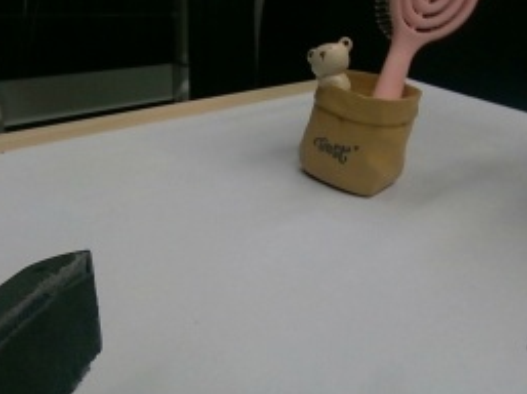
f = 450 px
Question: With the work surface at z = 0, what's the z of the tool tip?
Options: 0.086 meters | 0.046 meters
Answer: 0.086 meters

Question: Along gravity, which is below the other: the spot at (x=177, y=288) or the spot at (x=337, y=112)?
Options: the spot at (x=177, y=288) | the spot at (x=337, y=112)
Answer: the spot at (x=177, y=288)

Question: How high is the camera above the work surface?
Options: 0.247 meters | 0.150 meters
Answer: 0.150 meters

